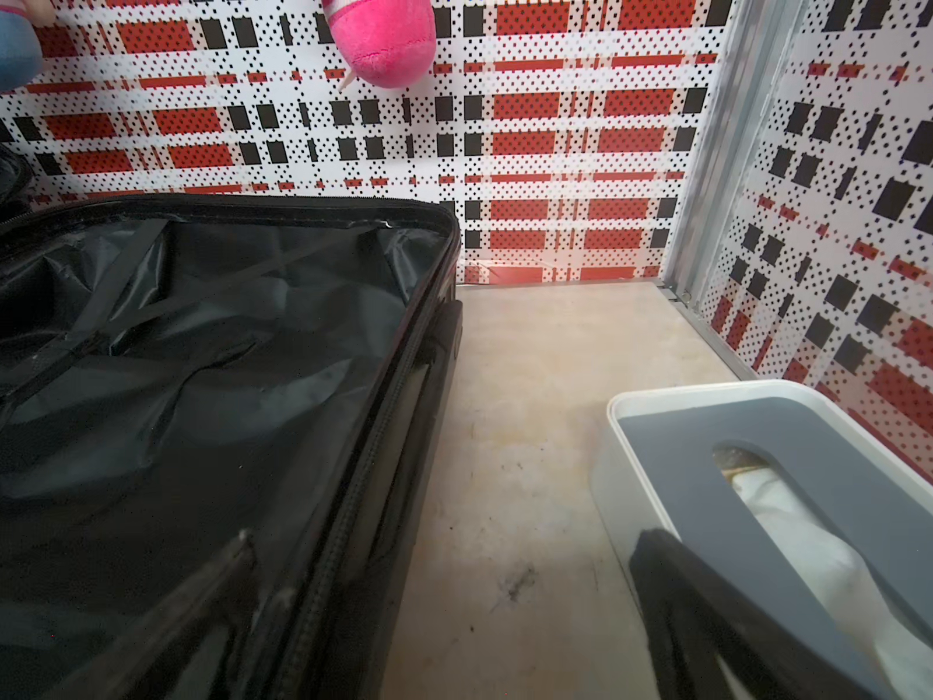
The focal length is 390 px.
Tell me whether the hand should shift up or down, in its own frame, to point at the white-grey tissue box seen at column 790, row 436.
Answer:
down
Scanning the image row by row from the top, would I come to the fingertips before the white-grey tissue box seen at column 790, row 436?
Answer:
no
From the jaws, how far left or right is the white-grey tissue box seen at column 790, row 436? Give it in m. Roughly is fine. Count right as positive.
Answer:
0.20
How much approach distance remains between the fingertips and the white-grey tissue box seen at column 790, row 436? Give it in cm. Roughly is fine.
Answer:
11
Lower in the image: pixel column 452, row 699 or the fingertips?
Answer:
pixel column 452, row 699
